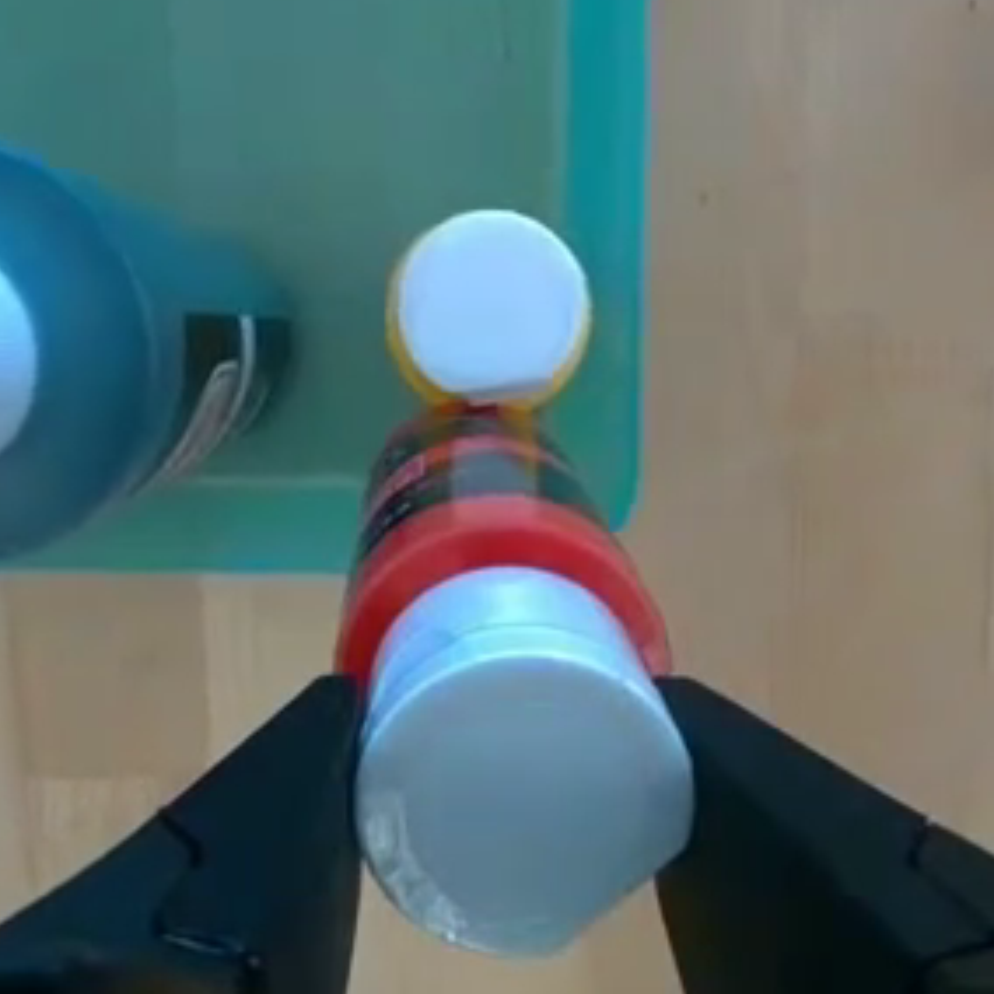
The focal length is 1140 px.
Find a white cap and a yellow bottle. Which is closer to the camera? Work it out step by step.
White cap: at (516, 806), depth ≈ 8.8 cm
Yellow bottle: at (488, 302), depth ≈ 16.2 cm
Depths: 8.8 < 16.2
Closer to the camera: white cap
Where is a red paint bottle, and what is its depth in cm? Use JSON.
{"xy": [498, 572], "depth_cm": 10.4}
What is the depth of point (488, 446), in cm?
14.7
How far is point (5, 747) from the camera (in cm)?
28.0
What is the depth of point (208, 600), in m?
0.272
